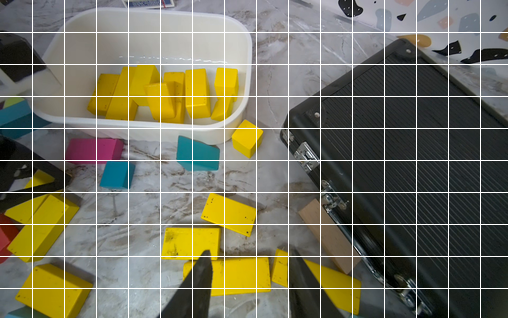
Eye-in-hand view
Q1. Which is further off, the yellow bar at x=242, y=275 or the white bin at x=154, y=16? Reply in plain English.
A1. Of the yellow bar at x=242, y=275 and the white bin at x=154, y=16, the one sitting further away is the white bin.

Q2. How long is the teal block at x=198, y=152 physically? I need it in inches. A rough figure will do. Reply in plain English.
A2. The estimated length of the teal block at x=198, y=152 is 2 inches.

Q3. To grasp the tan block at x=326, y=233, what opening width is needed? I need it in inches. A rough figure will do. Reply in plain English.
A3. The real width of the tan block at x=326, y=233 is roughly 1 inch.

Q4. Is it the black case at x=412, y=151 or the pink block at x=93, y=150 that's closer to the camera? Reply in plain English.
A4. Of the black case at x=412, y=151 and the pink block at x=93, y=150, the lower depth value goes to the black case.

